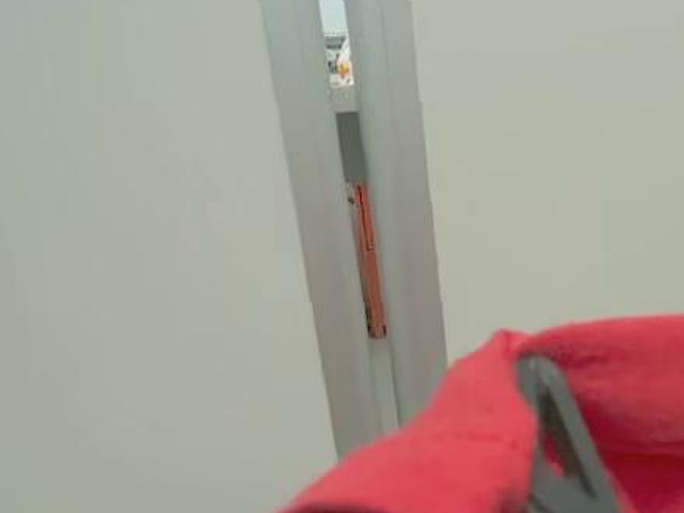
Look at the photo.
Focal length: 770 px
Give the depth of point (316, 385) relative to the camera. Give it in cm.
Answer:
47.5
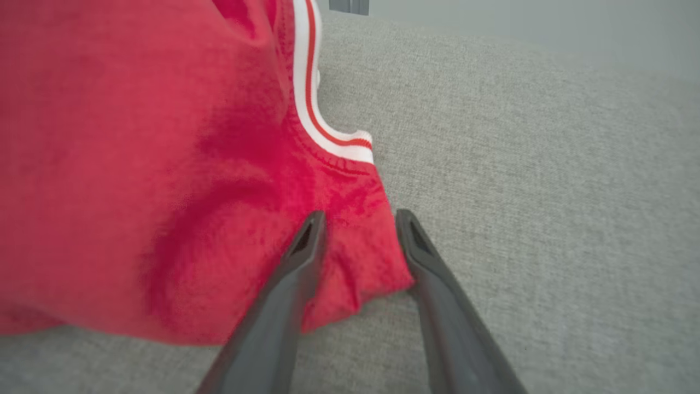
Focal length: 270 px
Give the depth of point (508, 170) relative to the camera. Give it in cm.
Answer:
12.2
